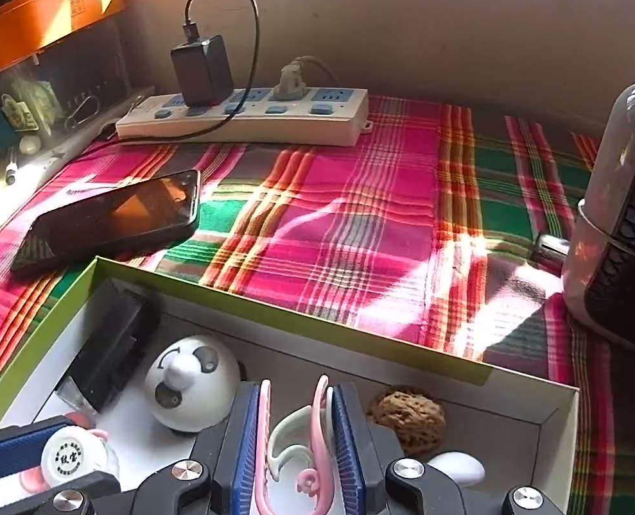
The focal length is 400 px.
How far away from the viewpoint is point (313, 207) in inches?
10.36

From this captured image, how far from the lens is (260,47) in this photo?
438mm

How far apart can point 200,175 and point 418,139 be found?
183mm

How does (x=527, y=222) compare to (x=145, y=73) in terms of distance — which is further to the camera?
(x=145, y=73)

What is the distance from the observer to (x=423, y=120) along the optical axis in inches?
13.74

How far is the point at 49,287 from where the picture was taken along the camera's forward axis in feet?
0.758

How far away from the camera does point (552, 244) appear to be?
212mm

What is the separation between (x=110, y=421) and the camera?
159 mm

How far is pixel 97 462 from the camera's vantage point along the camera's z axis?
0.106m

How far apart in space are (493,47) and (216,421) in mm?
412

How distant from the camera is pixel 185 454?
0.148 m

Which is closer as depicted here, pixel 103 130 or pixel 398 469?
pixel 398 469

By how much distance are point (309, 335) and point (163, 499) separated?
0.103m

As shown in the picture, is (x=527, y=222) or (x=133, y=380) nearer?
(x=133, y=380)

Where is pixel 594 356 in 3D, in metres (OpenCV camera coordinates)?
(0.146, 0.047, 0.165)

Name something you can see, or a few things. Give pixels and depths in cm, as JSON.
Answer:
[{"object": "pink-and-white hook", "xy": [323, 469], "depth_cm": 9.6}, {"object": "walnut", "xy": [407, 414], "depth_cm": 12.7}]

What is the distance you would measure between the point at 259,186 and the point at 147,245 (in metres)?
0.091

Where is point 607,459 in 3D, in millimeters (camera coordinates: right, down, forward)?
(135, 87, 127)
